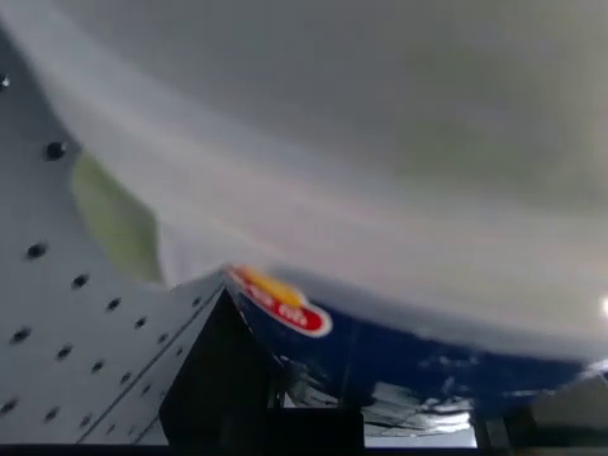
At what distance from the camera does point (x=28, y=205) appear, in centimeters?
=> The camera is 12.8 centimeters from point (x=28, y=205).
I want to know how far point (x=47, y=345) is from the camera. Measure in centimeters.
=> 16.1 centimeters, roughly.
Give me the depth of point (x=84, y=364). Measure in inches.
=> The depth is 7.2 inches.
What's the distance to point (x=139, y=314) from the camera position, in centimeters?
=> Maybe 19.7 centimeters.
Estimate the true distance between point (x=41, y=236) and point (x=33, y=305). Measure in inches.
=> I get 1.1 inches.
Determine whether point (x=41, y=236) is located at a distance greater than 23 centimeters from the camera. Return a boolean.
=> False
